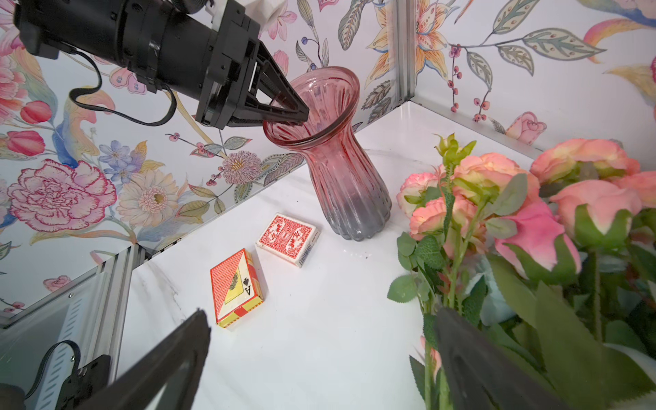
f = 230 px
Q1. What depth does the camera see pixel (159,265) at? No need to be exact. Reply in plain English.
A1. From the viewpoint of this photo, pixel (159,265) is 0.46m away.

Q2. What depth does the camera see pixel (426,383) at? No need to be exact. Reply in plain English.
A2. From the viewpoint of this photo, pixel (426,383) is 0.21m away.

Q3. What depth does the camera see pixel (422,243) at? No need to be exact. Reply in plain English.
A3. From the viewpoint of this photo, pixel (422,243) is 0.21m away.

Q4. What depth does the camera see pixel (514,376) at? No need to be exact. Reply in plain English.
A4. From the viewpoint of this photo, pixel (514,376) is 0.06m away.

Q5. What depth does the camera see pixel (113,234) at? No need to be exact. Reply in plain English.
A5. From the viewpoint of this photo, pixel (113,234) is 0.49m away.

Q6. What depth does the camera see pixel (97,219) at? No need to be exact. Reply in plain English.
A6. From the viewpoint of this photo, pixel (97,219) is 0.46m away.

